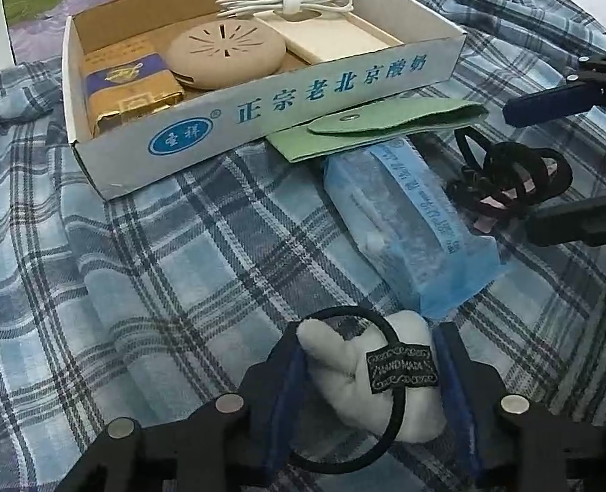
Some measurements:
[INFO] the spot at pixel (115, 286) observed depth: 5.3 inches
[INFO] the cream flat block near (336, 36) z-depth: 10.1 inches
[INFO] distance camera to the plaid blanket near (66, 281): 5.8 inches
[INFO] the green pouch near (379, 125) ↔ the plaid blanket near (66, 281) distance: 6.1 inches
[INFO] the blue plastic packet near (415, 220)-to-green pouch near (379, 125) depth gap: 0.8 inches
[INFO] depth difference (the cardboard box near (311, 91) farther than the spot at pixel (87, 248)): 1.5 inches
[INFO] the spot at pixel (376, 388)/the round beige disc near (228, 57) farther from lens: the round beige disc near (228, 57)
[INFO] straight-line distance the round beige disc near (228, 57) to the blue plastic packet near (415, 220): 6.2 inches
